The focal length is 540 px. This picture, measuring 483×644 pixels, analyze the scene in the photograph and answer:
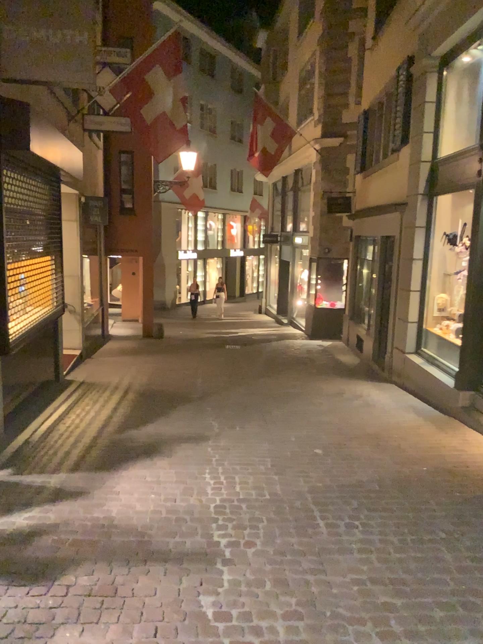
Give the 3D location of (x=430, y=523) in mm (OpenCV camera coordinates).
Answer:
(1241, 1363, 3502)

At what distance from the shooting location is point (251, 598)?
2.64 m

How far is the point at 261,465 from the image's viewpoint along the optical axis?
4.50 meters

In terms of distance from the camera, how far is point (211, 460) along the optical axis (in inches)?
180

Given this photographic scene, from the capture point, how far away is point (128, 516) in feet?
11.4

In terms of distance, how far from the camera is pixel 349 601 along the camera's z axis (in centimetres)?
264

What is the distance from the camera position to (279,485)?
4.09m

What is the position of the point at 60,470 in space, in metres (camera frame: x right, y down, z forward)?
(-1.42, 1.23, 4.22)

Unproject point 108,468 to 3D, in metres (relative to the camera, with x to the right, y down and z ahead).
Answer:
(-1.07, 1.23, 4.31)

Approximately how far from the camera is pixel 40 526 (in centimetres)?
329

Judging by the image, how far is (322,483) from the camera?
416 cm

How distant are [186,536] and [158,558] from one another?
11.8 inches

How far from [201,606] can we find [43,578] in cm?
84

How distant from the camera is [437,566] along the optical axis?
2.99 meters
